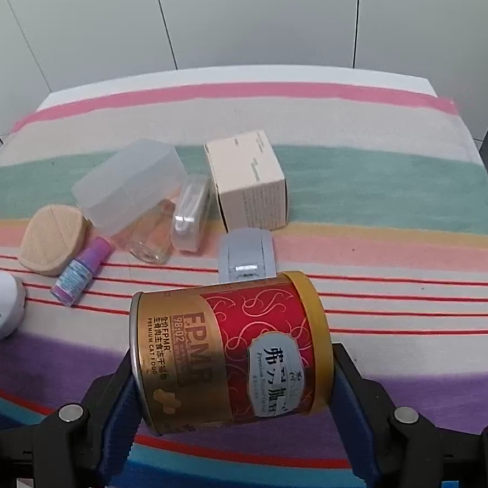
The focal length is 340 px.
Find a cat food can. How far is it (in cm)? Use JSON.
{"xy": [227, 359], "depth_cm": 9.9}
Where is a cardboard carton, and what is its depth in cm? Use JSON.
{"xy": [249, 184], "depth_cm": 19.8}
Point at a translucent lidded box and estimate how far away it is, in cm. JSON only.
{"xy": [129, 184], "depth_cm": 23.0}
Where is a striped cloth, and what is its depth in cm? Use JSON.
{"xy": [398, 188], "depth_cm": 24.7}
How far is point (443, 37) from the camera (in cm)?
55.3
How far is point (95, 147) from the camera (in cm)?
32.1
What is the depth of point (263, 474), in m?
0.160
